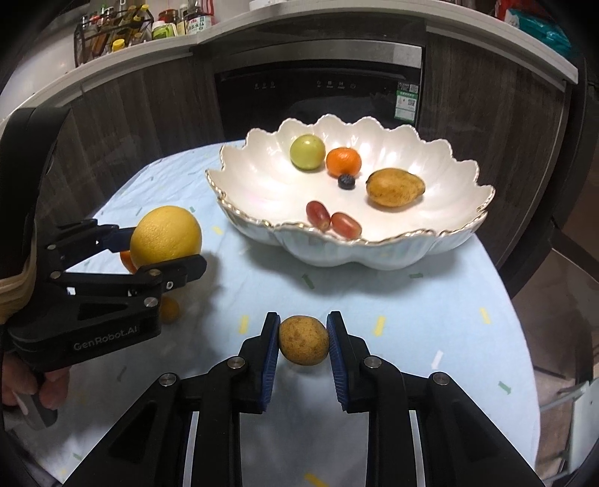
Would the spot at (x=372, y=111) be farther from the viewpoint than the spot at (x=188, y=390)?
yes
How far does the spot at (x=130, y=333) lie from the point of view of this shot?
From the lens, the spot at (x=130, y=333) is about 7.7 cm away.
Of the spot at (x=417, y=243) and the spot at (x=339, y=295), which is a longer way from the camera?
Of the spot at (x=417, y=243) and the spot at (x=339, y=295), the more distant from the viewpoint is the spot at (x=339, y=295).
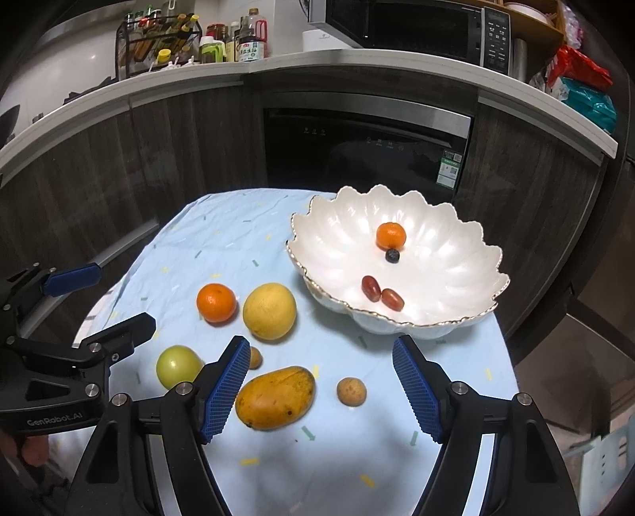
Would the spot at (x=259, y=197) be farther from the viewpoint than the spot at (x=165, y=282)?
yes
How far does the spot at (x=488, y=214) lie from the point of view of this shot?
From the lens, the spot at (x=488, y=214) is about 45.0 cm away.
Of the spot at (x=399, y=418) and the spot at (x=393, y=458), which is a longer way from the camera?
Of the spot at (x=399, y=418) and the spot at (x=393, y=458), the more distant from the viewpoint is the spot at (x=399, y=418).
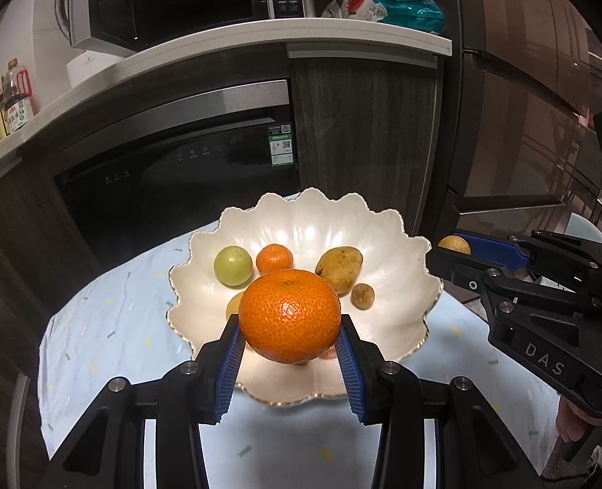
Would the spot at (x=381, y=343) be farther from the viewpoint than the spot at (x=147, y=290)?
no
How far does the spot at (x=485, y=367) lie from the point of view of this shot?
From the lens, the spot at (x=485, y=367) is about 19.6 cm away.
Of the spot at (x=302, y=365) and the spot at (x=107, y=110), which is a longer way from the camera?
Of the spot at (x=302, y=365) and the spot at (x=107, y=110), the more distant from the viewpoint is the spot at (x=107, y=110).
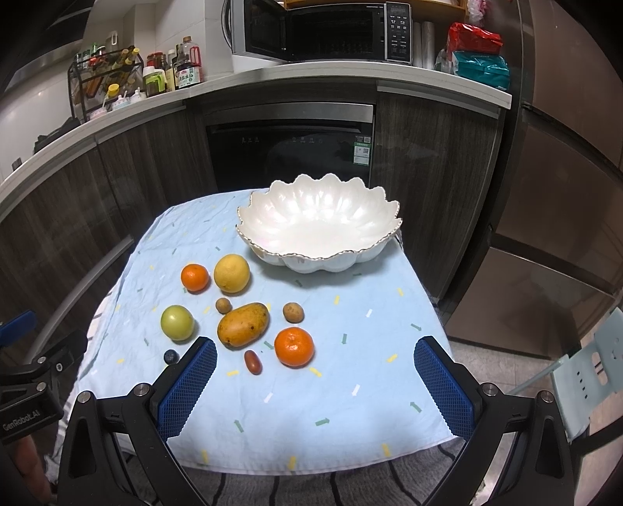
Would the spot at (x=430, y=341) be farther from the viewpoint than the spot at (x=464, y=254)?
no
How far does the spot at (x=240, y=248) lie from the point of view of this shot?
From the lens, the spot at (x=240, y=248) is about 43.2 cm away.
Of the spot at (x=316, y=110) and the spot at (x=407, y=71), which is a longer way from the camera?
Of the spot at (x=316, y=110) and the spot at (x=407, y=71), the more distant from the viewpoint is the spot at (x=316, y=110).
